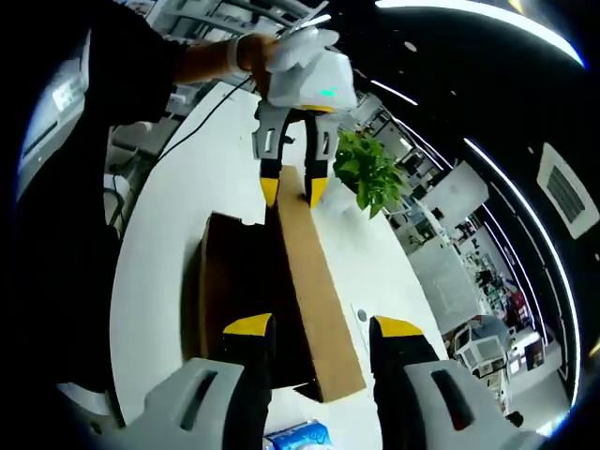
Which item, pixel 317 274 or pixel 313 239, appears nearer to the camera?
pixel 317 274

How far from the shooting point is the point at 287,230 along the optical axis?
202 millimetres

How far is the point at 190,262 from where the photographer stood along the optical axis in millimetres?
327

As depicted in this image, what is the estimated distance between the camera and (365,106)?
17.643 feet

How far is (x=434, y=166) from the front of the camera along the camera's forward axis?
15.522 ft

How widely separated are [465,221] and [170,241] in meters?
5.866

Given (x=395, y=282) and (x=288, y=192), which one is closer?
(x=288, y=192)

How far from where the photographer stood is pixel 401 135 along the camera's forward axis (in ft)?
17.005

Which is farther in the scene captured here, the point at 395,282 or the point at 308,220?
the point at 395,282

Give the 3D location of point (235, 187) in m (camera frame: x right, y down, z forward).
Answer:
(-0.229, -0.118, 0.536)

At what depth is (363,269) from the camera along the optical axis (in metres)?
0.684

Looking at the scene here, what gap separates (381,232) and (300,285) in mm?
914

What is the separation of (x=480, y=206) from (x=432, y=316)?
5061 mm

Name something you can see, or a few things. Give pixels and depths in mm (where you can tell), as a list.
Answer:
- soft pack [295, 438]
- potted plant [369, 174]: 658 mm

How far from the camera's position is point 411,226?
3.663m

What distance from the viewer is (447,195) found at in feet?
14.701

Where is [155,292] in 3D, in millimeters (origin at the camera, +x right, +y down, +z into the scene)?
(-275, 110, 245)

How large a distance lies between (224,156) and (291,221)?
0.527 meters
